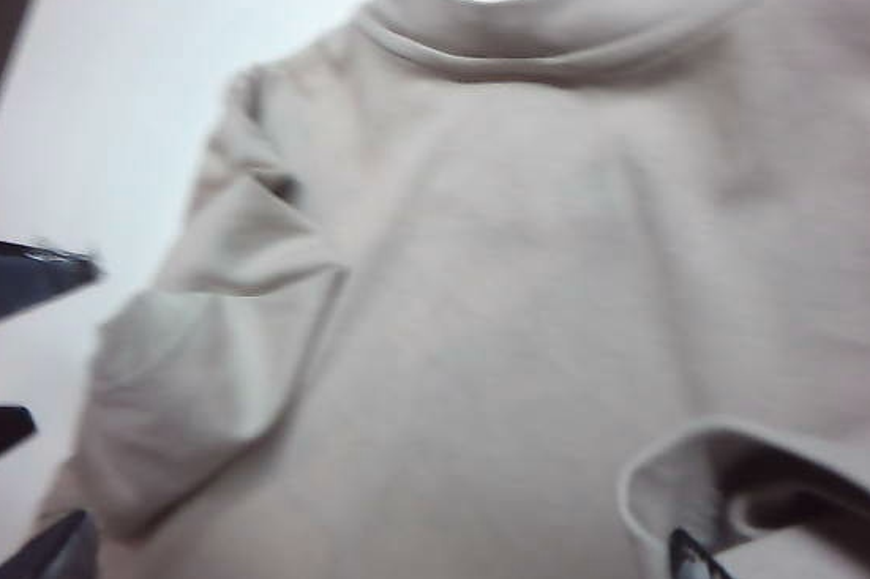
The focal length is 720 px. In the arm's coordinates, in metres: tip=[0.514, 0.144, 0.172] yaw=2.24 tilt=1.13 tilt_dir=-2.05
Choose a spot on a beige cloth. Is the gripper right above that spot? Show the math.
Beige cloth: pixel (496, 243)
Spot straight below the gripper: (732, 562)
Gap right in the picture ≈ -0.063 m
Gap up in the picture ≈ 0.101 m
Picture right, in the arm's axes = (cos(yaw), sin(yaw)) = (cos(2.24), sin(2.24)) = (-0.620, 0.784)
Picture up, in the arm's axes = (-sin(yaw), cos(yaw)) = (-0.784, -0.620)
Move = gap right · picture right + gap up · picture up = -0.063 · (-0.620, 0.784) + 0.101 · (-0.784, -0.620) = (-0.040, -0.112) m
New position = tip + move = (0.514, 0.144) + (-0.040, -0.112) = (0.474, 0.032) m
Length of the move = √((-0.040)² + (-0.112)²) = 0.119 m
Lined up (within 0.02 m)? 0.119 ≥ 0.02, so no
